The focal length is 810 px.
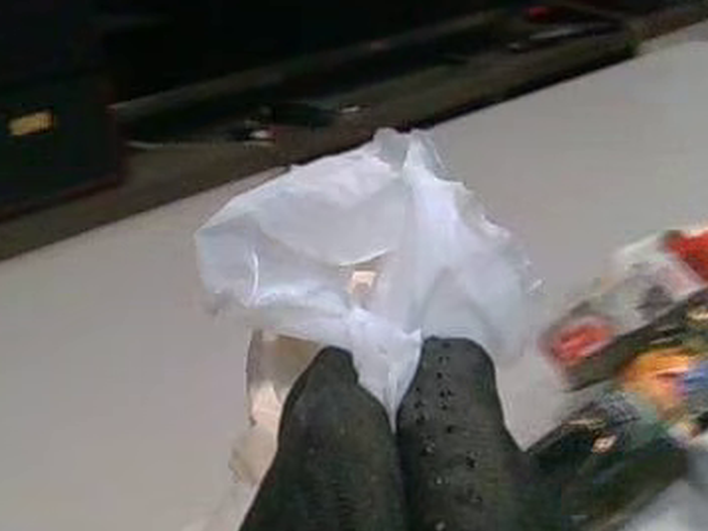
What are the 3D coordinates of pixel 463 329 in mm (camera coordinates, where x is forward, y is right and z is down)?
(101, 13, 8)

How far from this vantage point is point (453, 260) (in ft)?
0.335

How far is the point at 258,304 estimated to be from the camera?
0.098m

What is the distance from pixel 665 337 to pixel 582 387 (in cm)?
4.6

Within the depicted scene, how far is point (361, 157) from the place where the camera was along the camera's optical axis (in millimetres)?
105

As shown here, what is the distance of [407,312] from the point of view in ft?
0.320

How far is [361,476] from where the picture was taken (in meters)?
0.067

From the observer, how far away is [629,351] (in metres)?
0.307

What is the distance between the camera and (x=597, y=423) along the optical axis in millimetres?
265

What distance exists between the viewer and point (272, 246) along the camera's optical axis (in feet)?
0.328

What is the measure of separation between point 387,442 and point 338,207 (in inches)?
1.38

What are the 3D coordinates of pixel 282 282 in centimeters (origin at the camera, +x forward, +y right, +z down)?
(9.8, -0.9, 0.2)

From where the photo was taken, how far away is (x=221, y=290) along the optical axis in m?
0.100

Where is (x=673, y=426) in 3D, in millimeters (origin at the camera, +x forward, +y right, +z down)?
(272, 107, 55)
